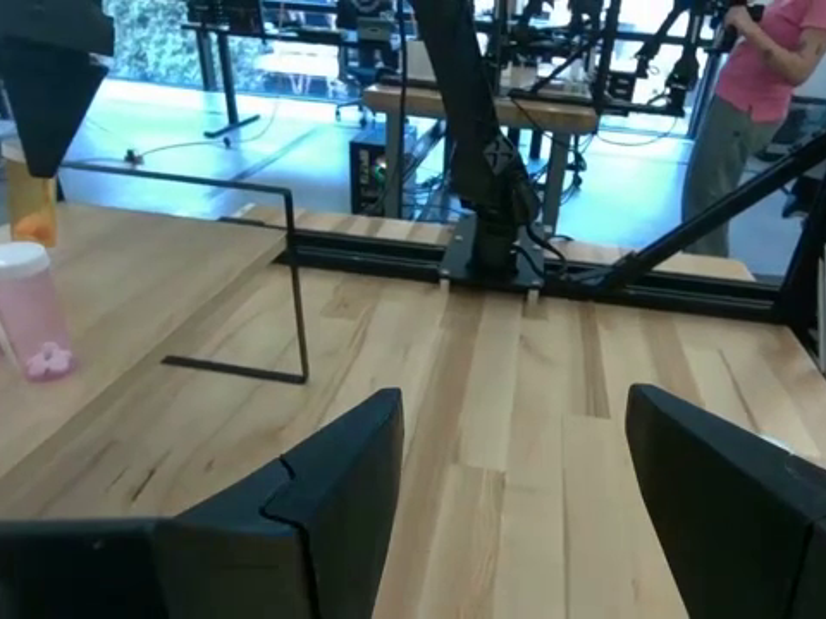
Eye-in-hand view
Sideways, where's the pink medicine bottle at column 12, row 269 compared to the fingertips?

20.2 cm to the left

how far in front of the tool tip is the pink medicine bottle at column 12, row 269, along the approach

~13.0 cm

